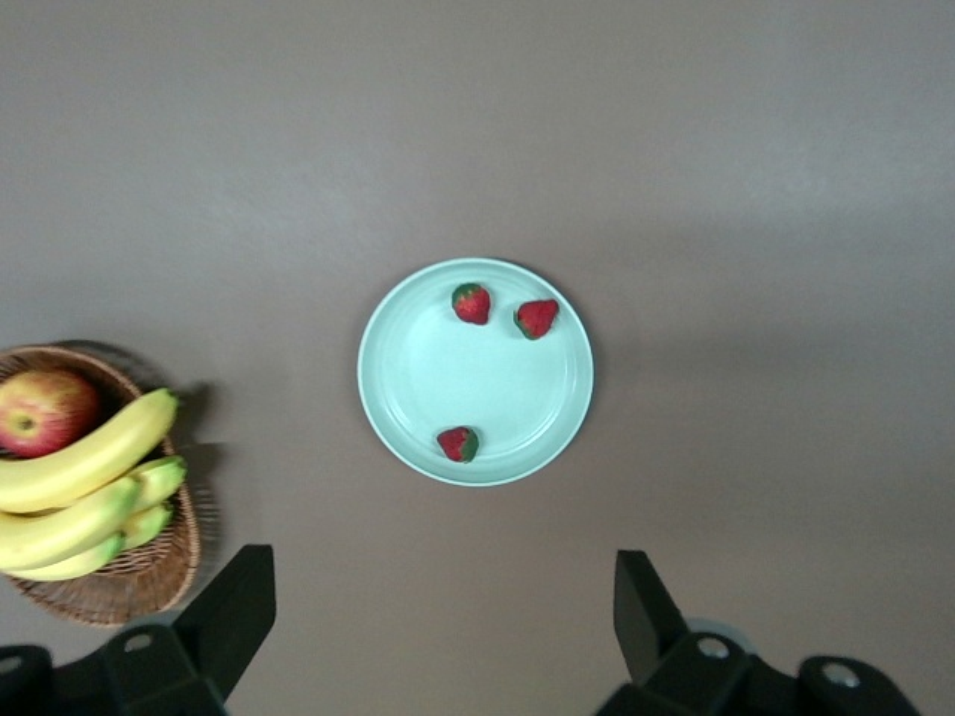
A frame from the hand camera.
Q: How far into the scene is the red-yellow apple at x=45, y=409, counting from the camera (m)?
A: 0.462
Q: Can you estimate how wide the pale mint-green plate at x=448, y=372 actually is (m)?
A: 0.201
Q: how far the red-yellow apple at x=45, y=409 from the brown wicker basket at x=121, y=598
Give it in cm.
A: 21.7
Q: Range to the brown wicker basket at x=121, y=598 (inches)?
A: 22.1
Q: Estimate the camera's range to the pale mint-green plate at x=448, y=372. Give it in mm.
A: 510
